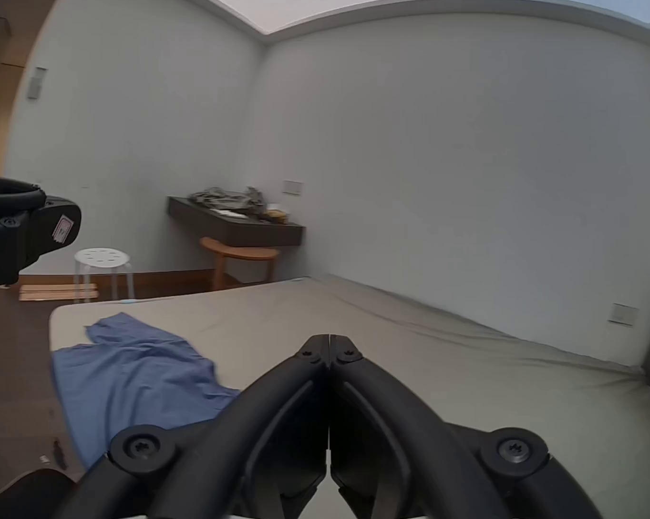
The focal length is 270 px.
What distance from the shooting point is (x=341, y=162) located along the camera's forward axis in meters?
1.647

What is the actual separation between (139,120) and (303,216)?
1.425m

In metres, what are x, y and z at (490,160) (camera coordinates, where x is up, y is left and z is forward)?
(0.482, -0.847, 1.146)

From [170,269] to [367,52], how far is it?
2295 millimetres

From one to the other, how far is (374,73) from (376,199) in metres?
0.856

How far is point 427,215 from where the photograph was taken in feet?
4.497

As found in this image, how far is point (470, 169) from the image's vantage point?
121.1 cm

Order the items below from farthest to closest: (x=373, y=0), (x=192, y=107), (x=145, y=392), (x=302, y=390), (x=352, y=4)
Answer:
(x=192, y=107) > (x=352, y=4) > (x=373, y=0) > (x=145, y=392) > (x=302, y=390)

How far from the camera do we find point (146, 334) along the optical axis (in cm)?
62.7

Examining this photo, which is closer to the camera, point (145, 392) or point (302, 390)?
point (302, 390)

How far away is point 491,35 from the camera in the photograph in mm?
992

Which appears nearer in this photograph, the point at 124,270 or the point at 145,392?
the point at 145,392

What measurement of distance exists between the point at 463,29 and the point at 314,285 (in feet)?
5.863

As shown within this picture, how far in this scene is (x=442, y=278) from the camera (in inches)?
53.00

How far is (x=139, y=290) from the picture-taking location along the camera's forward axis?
1.801 meters

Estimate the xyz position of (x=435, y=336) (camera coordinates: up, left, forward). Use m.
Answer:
(-0.334, -0.460, 1.059)

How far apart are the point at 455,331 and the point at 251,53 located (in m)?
2.692

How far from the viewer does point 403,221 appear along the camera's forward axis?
145.2 centimetres

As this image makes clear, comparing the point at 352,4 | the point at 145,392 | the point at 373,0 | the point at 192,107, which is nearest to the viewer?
the point at 145,392

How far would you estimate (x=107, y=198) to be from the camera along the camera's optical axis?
1486 mm

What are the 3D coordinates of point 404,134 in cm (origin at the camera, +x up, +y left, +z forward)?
(70.8, -45.7, 139.6)

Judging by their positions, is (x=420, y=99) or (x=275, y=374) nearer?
(x=275, y=374)

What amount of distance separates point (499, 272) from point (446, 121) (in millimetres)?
853
